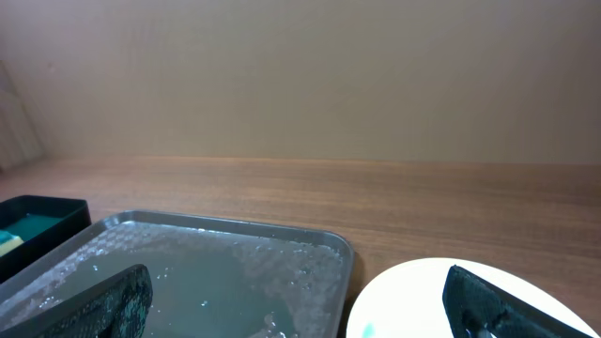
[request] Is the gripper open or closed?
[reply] Open
[request] Distance and direction, both horizontal and vertical, from the gripper's aim to the plates at [423, 300]?
[reply] Depth aside, aligning with the plates at [423, 300] needs a move of 11.9 centimeters right and 16.4 centimeters down.
[request] How far forward is the plates at [423, 300], measured from the fingertips along where the gripper points?
[reply] The plates at [423, 300] lie ahead of the gripper tips, along the gripper axis, by 13.9 centimeters.
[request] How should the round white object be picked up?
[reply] Grip it gently by its rim and keep it level as you lift.
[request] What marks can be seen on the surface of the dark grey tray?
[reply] Small pale specks
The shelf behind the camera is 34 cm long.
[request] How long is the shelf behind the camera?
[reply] 34 cm
